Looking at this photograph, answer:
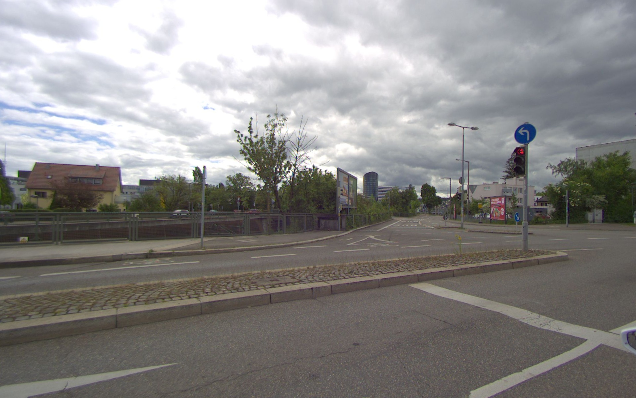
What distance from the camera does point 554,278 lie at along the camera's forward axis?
6.75m

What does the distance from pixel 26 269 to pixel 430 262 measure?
31.8 ft

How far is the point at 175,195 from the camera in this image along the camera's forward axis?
3001 inches

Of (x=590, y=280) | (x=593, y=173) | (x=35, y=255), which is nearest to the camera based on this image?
(x=590, y=280)

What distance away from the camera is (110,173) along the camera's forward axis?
66588 millimetres

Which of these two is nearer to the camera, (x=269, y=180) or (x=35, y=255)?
(x=35, y=255)

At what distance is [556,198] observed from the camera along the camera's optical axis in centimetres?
3422

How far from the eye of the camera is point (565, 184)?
34.0m

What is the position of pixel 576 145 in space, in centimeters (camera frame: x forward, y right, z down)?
(5810, 4562, -955)

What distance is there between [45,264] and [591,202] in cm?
4529

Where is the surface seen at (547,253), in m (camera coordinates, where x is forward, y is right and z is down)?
(9.09, 6.32, 1.40)

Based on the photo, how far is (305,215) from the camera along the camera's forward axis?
68.2 feet

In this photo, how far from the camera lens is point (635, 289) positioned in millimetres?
5942

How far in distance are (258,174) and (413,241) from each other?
9801mm

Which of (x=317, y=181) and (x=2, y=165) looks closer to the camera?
(x=317, y=181)

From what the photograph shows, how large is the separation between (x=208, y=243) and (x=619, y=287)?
447 inches

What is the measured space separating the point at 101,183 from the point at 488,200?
225 ft

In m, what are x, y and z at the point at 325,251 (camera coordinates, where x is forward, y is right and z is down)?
(10.74, 0.16, 1.60)

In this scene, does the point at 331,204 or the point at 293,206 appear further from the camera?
the point at 331,204

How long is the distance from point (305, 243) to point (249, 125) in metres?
7.81

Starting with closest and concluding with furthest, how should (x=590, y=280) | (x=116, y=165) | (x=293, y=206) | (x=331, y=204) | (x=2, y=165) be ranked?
1. (x=590, y=280)
2. (x=293, y=206)
3. (x=331, y=204)
4. (x=116, y=165)
5. (x=2, y=165)

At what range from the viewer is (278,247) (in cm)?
1225

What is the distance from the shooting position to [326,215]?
82.4 ft
